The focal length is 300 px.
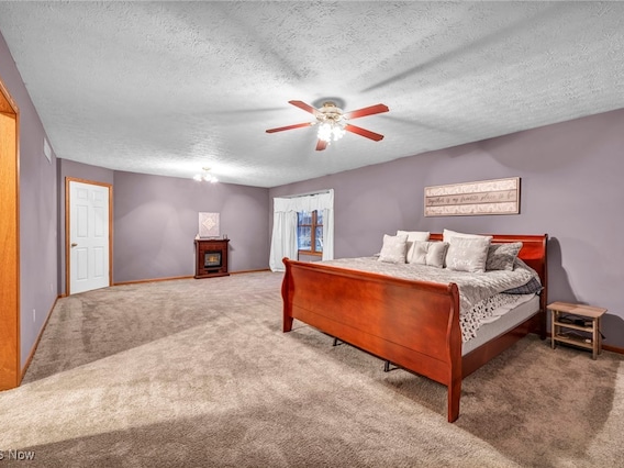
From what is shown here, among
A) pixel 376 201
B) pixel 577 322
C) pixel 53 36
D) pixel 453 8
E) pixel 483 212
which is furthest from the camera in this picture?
pixel 376 201

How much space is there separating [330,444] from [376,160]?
14.7ft

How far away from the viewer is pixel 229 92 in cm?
271

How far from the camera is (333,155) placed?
4898 millimetres

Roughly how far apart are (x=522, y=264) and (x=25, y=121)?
5124 mm

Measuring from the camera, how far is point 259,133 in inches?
151

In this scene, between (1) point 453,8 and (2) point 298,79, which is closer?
(1) point 453,8

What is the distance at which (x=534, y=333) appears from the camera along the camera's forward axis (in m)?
3.33

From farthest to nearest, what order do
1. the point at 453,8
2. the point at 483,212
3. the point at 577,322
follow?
the point at 483,212 > the point at 577,322 > the point at 453,8

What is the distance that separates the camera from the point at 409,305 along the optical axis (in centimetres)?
218

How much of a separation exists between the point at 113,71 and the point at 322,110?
1.68 meters

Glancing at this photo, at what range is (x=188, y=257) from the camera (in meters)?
7.28

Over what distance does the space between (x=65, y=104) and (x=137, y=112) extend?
0.65 metres

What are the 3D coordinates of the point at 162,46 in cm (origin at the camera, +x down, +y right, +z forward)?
(-126, -100, 206)

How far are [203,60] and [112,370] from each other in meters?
2.59

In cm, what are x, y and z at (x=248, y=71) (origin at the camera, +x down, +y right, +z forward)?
(-126, -48, 234)

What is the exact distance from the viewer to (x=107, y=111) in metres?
3.21

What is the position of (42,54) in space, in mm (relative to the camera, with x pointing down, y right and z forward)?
(-1271, -1901, 2201)

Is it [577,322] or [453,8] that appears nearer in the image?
[453,8]

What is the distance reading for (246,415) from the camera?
195 cm

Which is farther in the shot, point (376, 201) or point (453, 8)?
point (376, 201)

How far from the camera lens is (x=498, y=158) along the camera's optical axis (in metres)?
3.75

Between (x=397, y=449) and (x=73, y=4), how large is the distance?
120 inches
